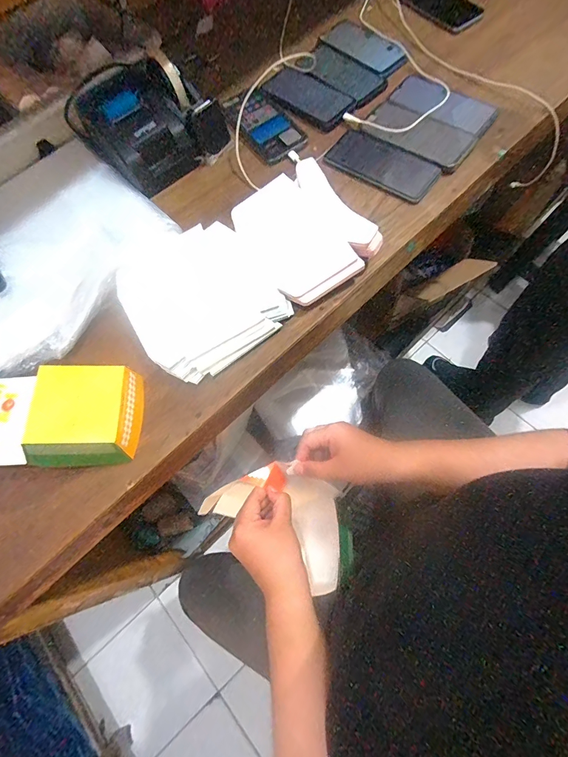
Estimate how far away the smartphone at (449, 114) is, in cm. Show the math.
Edge pixels: (397, 87), (491, 125)
Real size parallel to the image plane ≈ 15.9 cm
Size in pixels = √((491 − 397)² + (125 − 87)²) = 101 px
Focal length ≈ 360 px
Distance = focal length × real size / size in pixels = 360 × 15.9 / 101 = 56.7 cm
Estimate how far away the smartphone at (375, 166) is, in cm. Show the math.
Edge pixels: (335, 143), (430, 189)
Real size parallel to the image plane ≈ 15.9 cm
Size in pixels = √((430 − 335)² + (189 − 143)²) = 106 px
Distance = focal length × real size / size in pixels = 360 × 15.9 / 106 = 54.0 cm
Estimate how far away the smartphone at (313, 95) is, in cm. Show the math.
Edge pixels: (271, 76), (342, 119)
Real size parallel to the image plane ≈ 13.9 cm
Size in pixels = √((342 − 271)² + (119 − 76)²) = 83 px
Distance = focal length × real size / size in pixels = 360 × 13.9 / 83 = 60.3 cm
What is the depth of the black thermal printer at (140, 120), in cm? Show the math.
Edge pixels: (92, 72), (168, 187)
Real size parallel to the image plane ≈ 20.8 cm
Size in pixels = √((168 − 92)² + (187 − 72)²) = 138 px
Distance = focal length × real size / size in pixels = 360 × 20.8 / 138 = 54.3 cm
